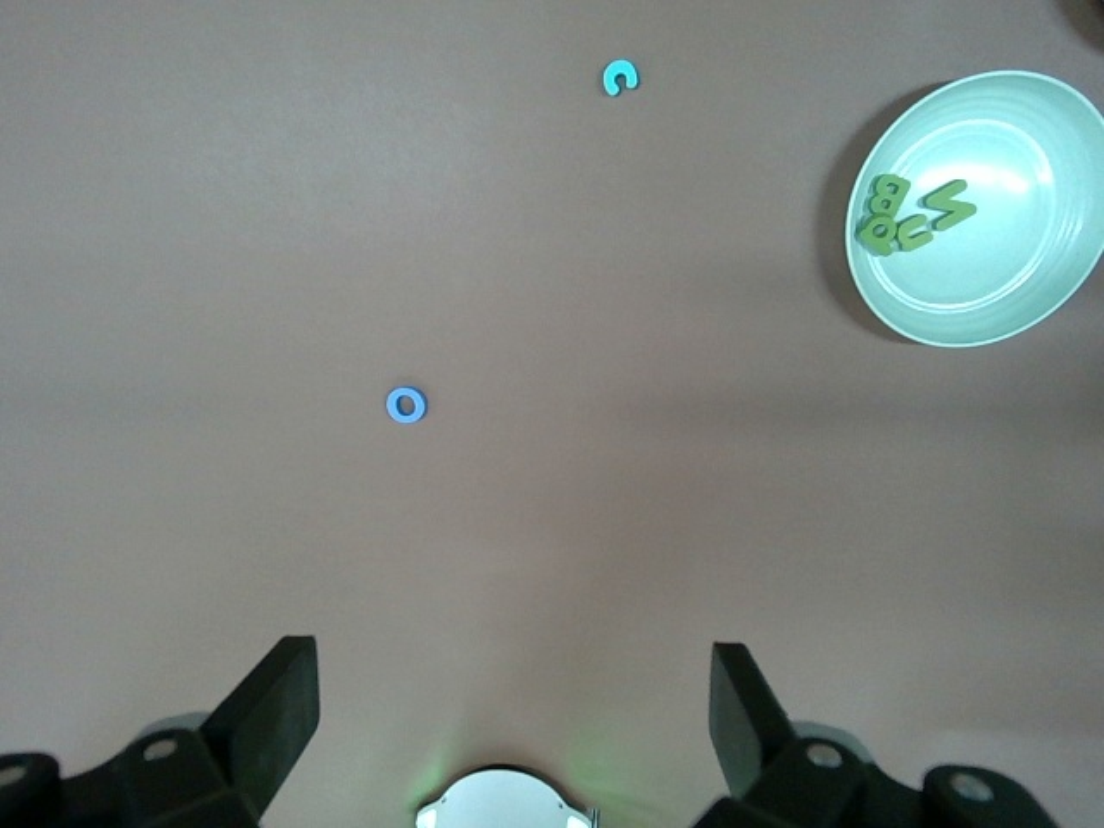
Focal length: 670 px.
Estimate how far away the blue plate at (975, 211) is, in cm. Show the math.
Actual size ≈ 19.6 cm
Edge pixels: (974, 76), (974, 344)
Size in the image = 344 - 76 = 268 px
Depth = focal length × actual size / size in the image = 670 × 19.6 / 268 = 49.0 cm
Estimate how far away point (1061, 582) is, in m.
0.62
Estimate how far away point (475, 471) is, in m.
0.60
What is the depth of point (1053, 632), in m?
0.63
